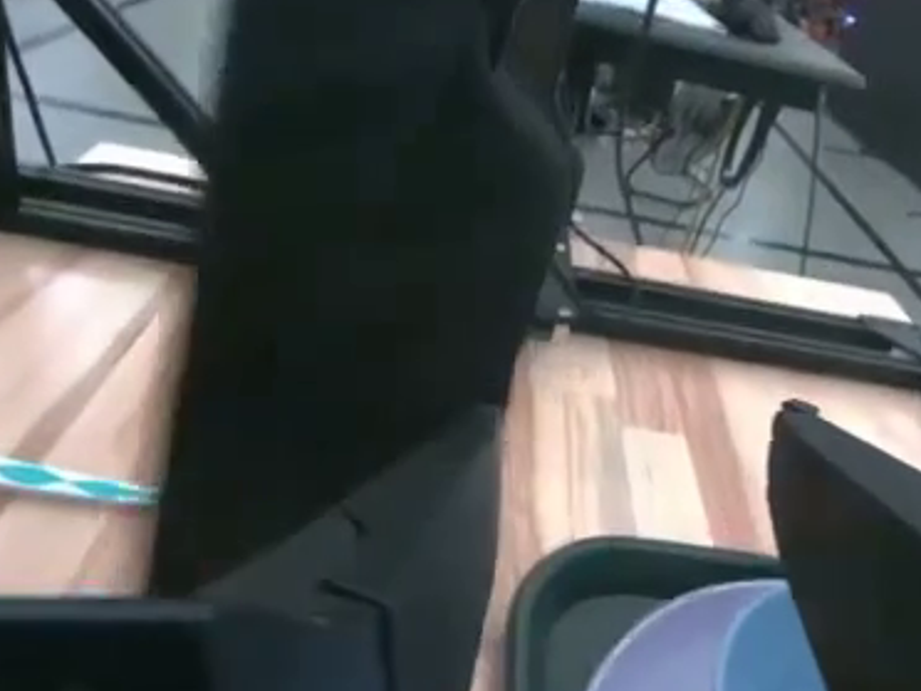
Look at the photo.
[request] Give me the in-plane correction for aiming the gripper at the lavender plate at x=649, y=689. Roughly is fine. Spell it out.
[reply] right by one inch, down by nine inches
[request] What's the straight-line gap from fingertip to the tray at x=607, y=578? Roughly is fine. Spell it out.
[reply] thirteen inches
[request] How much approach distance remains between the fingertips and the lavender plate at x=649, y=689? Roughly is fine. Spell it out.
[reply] six inches
